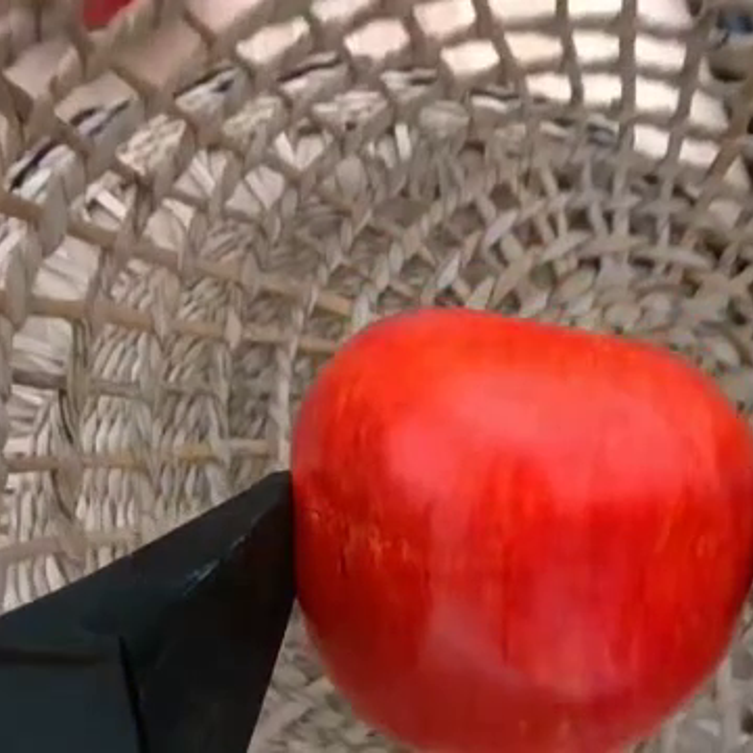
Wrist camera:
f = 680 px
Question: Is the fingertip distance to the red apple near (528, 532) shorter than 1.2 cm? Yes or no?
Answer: No.

